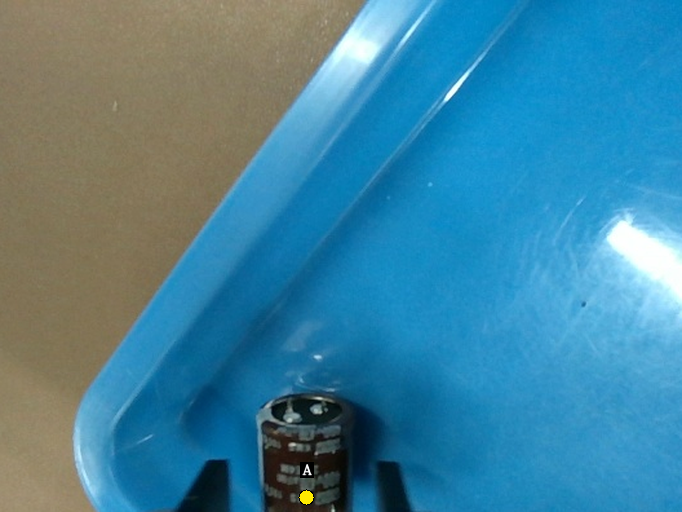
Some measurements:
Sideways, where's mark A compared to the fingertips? Right 0.003 meters.
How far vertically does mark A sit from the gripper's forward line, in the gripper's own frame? Up 0.012 meters.
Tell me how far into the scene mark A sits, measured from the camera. ~0.143 meters.
